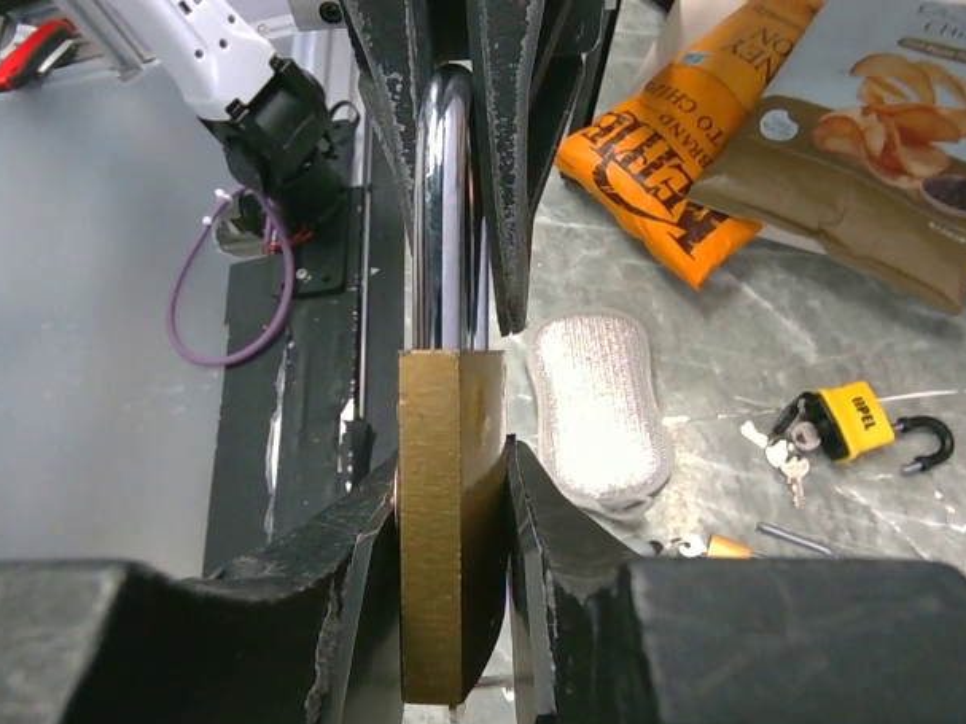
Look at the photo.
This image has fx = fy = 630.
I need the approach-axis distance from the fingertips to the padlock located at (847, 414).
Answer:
Still 162 mm.
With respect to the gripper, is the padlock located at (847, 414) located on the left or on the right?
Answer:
That's right.
